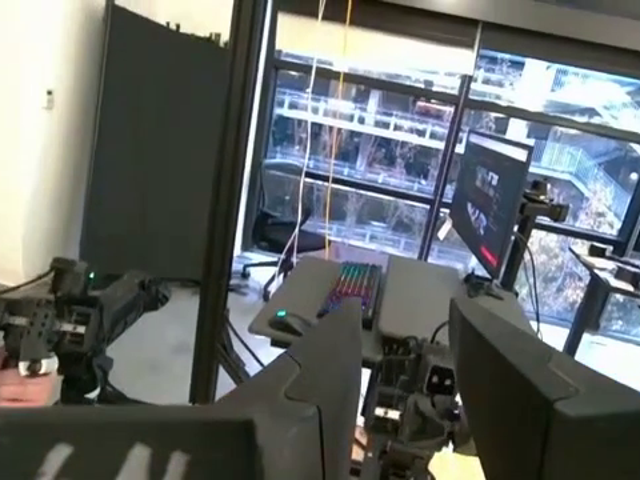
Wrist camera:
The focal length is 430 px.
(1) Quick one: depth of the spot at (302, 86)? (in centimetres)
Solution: 371.9 centimetres
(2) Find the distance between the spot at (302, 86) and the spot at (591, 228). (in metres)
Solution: 2.799 metres
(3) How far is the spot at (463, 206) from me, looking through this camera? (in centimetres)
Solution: 138.5 centimetres
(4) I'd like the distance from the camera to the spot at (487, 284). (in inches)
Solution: 58.0 inches
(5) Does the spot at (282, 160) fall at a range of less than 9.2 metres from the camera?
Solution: yes
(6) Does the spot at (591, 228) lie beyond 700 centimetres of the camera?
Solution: no
